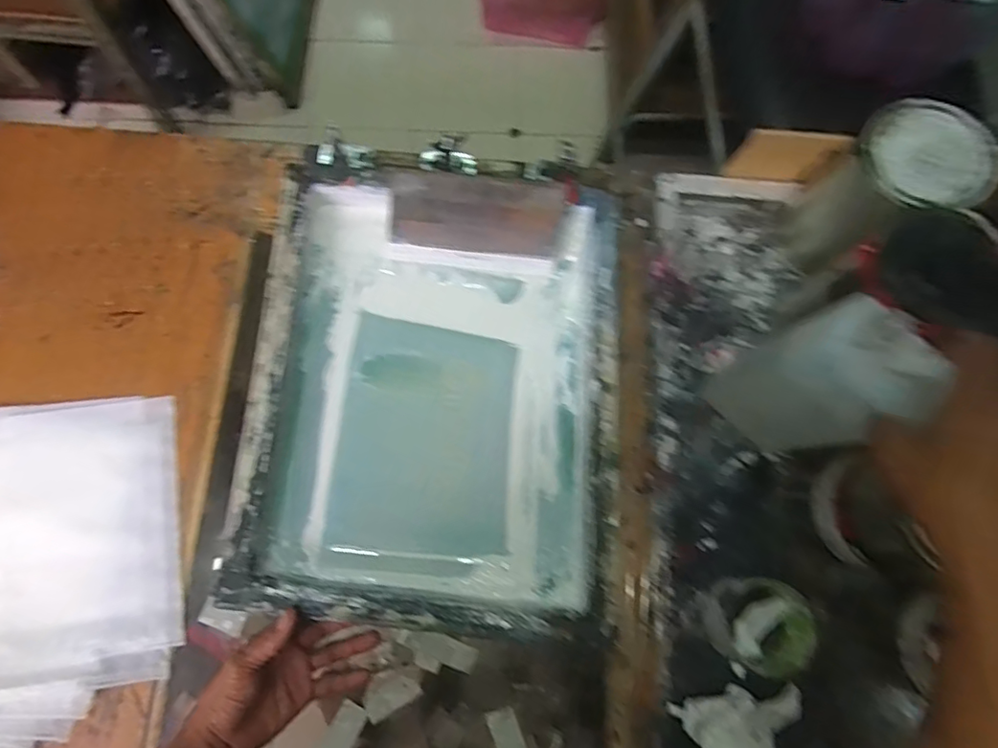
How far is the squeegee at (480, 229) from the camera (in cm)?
59.4
